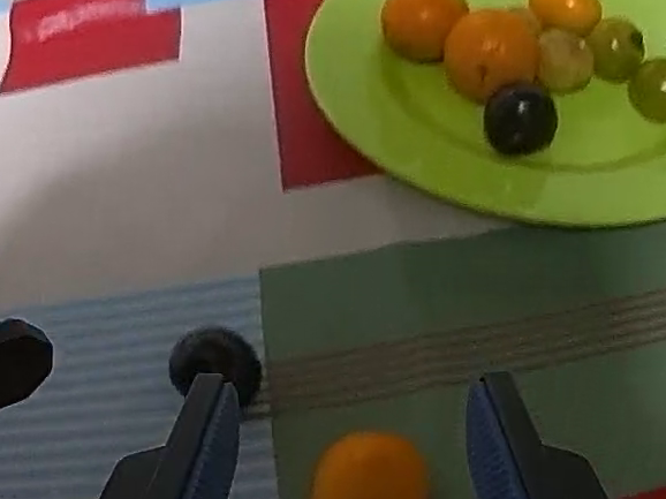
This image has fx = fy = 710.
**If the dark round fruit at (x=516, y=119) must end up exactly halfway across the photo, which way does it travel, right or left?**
left

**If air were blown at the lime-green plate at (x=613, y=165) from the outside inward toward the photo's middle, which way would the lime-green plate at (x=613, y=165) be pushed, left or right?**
left

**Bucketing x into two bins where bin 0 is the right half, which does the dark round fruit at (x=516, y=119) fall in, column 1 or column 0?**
column 0

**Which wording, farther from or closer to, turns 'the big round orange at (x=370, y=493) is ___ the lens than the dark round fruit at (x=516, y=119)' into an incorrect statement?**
farther from

